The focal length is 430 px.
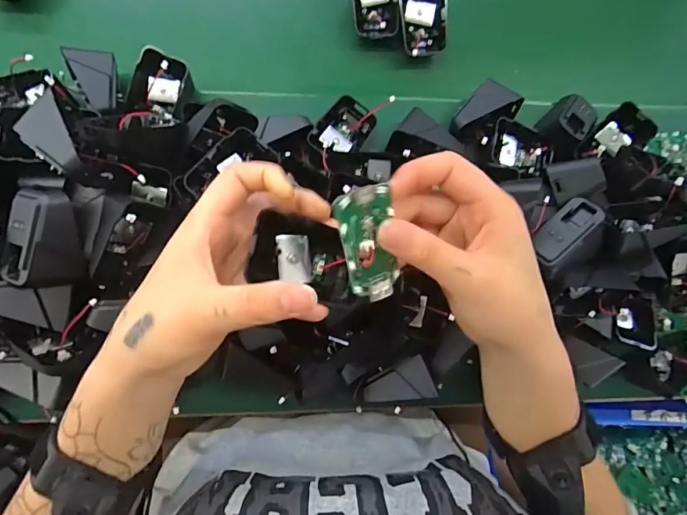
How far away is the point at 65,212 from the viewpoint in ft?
0.976

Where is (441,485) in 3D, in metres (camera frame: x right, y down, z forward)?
(0.058, 0.135, 0.252)

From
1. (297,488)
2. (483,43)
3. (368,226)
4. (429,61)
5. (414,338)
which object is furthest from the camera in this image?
(483,43)

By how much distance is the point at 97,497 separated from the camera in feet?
0.744

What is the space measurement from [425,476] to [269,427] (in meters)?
0.177

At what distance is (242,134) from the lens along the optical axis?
13.14 inches

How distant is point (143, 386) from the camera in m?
0.235

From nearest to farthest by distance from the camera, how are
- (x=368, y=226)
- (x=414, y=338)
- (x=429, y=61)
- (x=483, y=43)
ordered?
(x=368, y=226)
(x=414, y=338)
(x=429, y=61)
(x=483, y=43)

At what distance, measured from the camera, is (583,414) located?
283 millimetres

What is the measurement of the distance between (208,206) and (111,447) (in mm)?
153

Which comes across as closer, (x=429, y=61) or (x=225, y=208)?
(x=225, y=208)

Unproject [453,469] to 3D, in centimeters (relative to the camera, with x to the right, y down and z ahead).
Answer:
(7.1, 13.6, 27.4)

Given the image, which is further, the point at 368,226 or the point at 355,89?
the point at 355,89

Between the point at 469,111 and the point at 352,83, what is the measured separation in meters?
0.123

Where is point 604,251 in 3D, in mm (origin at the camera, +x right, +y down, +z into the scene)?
(218, -5, 358)

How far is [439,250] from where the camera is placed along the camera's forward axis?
0.221m

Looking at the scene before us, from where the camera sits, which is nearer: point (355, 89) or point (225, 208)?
point (225, 208)

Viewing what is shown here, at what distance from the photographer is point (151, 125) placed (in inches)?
13.94

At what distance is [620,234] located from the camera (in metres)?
0.354

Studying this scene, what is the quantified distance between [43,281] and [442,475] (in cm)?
29.5

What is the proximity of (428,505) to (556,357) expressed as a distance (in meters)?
0.115

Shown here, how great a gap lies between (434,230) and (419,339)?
14.9 cm

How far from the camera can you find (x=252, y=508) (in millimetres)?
240
